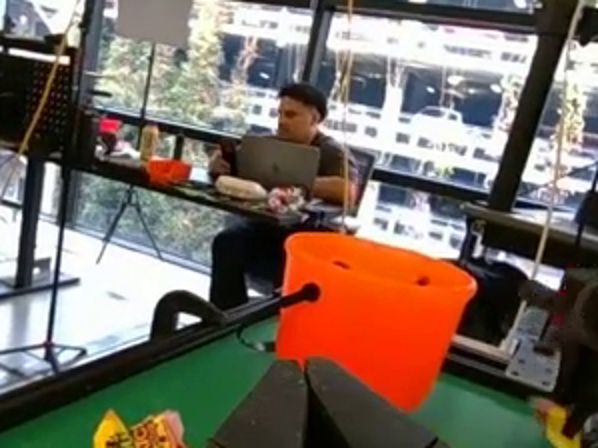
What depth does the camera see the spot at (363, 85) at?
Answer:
344.7 cm
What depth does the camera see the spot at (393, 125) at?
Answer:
342.5 cm
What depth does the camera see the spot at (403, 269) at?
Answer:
68.0 cm
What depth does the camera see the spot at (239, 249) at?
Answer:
278.7 cm
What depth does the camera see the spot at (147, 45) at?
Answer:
359.6 cm
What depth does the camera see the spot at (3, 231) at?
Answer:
351.5 cm
